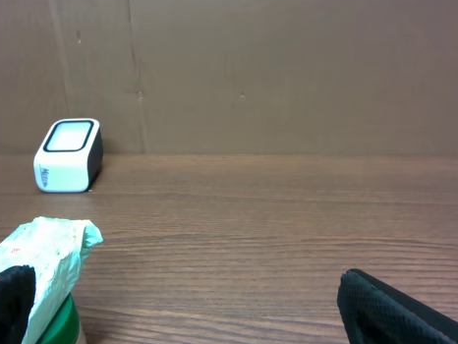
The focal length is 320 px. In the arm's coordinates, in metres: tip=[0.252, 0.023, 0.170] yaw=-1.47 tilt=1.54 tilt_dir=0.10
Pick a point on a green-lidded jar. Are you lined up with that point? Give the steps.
Green-lidded jar: at (60, 324)
Where the gripper would land if lowered vertically: below the image
Error right in the image: about -0.086 m
Error up in the image: about 0.065 m
Image right, in the arm's axes = (cos(yaw), sin(yaw)) = (cos(-1.47), sin(-1.47)) = (0.101, -0.995)
Image up, in the arm's axes = (-sin(yaw), cos(yaw)) = (0.995, 0.101)
Move = error right * image right + error up * image up = -0.086 * (0.101, -0.995) + 0.065 * (0.995, 0.101) = (0.056, 0.092) m
Target = tip + move = (0.252, 0.023) + (0.056, 0.092) = (0.308, 0.115) m
Distance to move = sqrt(0.056^2 + 0.092^2) = 0.108 m
Lined up (within 0.02 m)? 0.108 >= 0.02, so no
